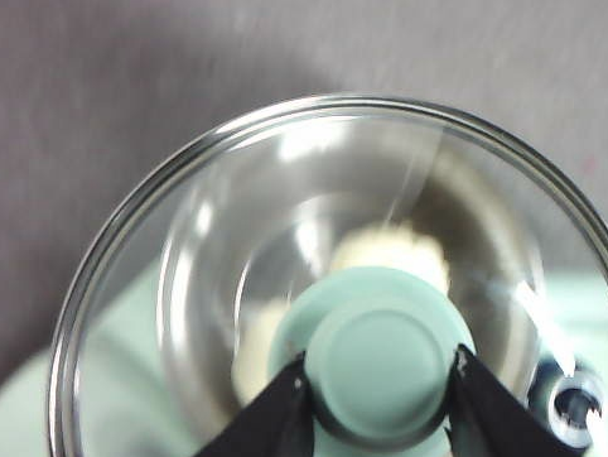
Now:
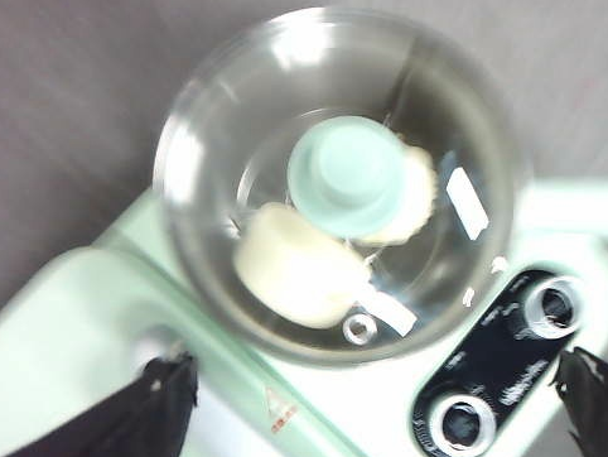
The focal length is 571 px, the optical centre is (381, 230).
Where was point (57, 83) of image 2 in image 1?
[44, 157]
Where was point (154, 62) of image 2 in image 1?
[148, 136]
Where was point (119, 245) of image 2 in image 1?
[98, 337]
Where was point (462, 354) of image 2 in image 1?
out of view
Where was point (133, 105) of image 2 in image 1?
[123, 180]
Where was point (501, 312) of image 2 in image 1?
hidden
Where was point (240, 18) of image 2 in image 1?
[239, 92]
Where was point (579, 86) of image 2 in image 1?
[582, 165]
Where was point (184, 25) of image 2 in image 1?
[181, 99]
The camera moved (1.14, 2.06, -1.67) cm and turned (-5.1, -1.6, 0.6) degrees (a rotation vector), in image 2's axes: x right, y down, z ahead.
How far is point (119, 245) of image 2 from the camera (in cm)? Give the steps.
Match in image 1: (98, 337)
Lens distortion: small
Corrected for the turn = (98, 337) rotated by (5.1, 1.6, -0.6) degrees = (122, 287)
Disparity in y = 287 - 245 = 42 px
Pixels from centre = 287 - 230 = 57 px
Depth = (focal length · move down - pixels from centre · move ahead) / disparity = (571 · 2.06 - 57 · (-1.67)) / 42 = (1176.26 - (-95.19)) / 42 = 1271.45 / 42 = 30.3 cm
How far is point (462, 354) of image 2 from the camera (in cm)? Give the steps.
Match in image 1: out of view, so can't triangulate
Depth ≈ 32.7 cm
